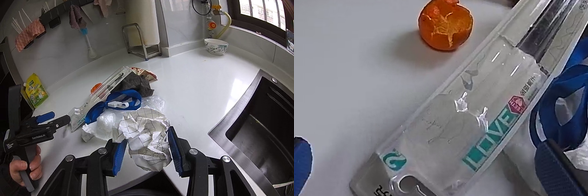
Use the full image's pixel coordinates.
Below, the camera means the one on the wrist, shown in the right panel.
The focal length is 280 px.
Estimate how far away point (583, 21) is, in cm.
17.8
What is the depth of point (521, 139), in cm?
16.5
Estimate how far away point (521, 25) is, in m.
0.184
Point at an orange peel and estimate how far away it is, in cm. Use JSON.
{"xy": [446, 22], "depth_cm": 20.9}
